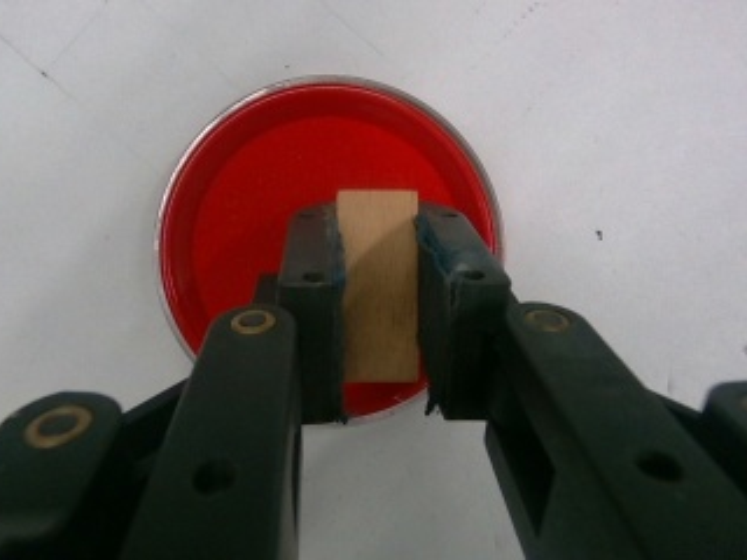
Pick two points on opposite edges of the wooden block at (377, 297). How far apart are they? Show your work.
Real size ≈ 3.8 cm
Opposite edges: (377, 192), (377, 381)
Apparent size = 381 − 192 = 189 px
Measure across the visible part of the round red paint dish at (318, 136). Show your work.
Real size ≈ 7.3 cm
Opposite edges: (156, 244), (464, 143)
Apparent size = √((464 − 156)² + (244 − 143)²) = 324 px
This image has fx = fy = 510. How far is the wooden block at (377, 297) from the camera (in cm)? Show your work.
Distance from the camera = focal length × real size / apparent size = 510 × 3.8 / 189 = 10.3 cm
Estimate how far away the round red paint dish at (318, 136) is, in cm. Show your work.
Distance from the camera = focal length × real size / apparent size = 510 × 7.3 / 324 = 11.5 cm
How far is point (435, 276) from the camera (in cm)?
8.8
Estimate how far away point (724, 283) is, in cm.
12.6
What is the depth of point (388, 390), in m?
0.108
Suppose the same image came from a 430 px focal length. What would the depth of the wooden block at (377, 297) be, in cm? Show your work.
Distance from the camera = focal length × real size / apparent size = 430 × 3.8 / 189 = 8.6 cm
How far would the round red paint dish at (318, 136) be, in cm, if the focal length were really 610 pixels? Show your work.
Distance from the camera = focal length × real size / apparent size = 610 × 7.3 / 324 = 13.7 cm
